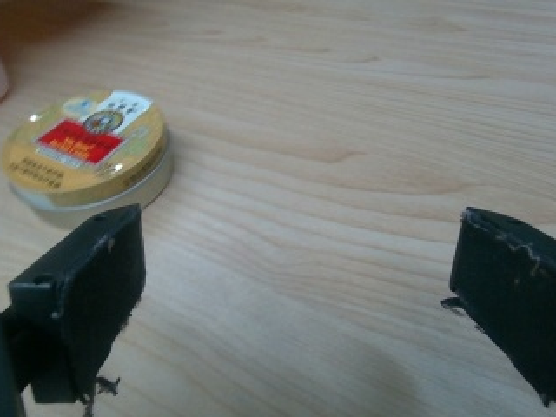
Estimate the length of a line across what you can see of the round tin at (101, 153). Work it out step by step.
Real size: about 6.4 cm
Opposite edges: (9, 179), (167, 135)
Size in the image = sqrt((167 - 9)^2 + (179 - 135)^2) = 164 px
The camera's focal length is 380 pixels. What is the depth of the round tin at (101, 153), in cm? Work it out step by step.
Depth = focal length * real size / size in the image = 380 * 6.4 / 164 = 14.8 cm
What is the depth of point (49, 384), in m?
0.065
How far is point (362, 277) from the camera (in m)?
0.137
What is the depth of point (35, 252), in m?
0.152
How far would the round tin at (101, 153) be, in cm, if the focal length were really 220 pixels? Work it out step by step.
Depth = focal length * real size / size in the image = 220 * 6.4 / 164 = 8.6 cm
